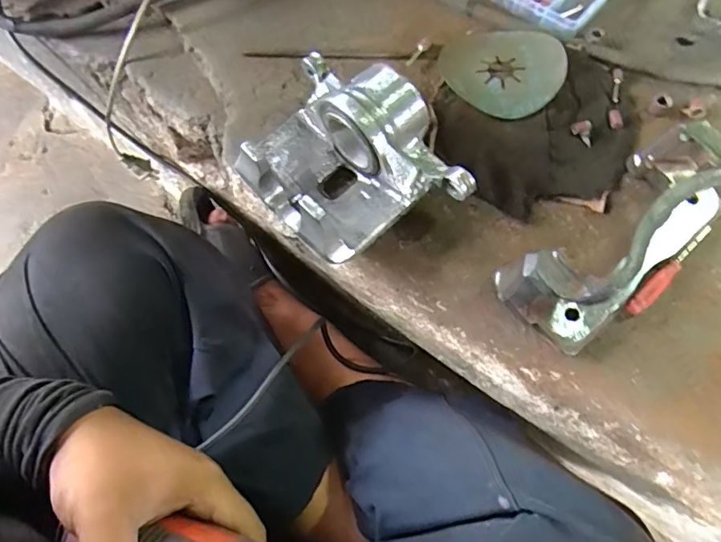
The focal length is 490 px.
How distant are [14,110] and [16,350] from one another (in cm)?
57.6

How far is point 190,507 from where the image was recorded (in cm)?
25.5

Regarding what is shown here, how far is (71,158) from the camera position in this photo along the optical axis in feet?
2.360

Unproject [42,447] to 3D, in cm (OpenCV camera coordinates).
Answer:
(-16.5, 9.2, 25.4)

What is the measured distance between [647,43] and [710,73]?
2.40 inches

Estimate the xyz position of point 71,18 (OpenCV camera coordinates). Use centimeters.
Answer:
(-29.8, -25.9, 50.2)

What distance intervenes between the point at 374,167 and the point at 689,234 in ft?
0.786

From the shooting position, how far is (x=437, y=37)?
0.463 meters

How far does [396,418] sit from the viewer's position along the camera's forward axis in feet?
1.325

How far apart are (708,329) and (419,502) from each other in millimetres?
238

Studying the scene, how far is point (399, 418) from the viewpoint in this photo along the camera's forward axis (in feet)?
1.317

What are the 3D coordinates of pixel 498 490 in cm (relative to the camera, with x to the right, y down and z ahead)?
(9.1, 14.4, 32.1)

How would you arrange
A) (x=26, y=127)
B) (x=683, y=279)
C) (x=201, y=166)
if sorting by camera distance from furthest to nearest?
(x=26, y=127) → (x=201, y=166) → (x=683, y=279)

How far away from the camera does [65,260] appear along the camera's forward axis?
369 millimetres

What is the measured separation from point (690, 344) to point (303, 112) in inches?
13.16

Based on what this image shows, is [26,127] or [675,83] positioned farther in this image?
[26,127]

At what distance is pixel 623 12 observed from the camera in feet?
1.563

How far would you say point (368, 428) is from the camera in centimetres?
41.3

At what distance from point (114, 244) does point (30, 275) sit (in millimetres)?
62

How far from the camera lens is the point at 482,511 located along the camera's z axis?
0.317m

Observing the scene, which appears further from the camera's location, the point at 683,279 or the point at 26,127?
the point at 26,127

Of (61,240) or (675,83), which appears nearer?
(61,240)

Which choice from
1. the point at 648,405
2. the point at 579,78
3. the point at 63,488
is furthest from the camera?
the point at 579,78
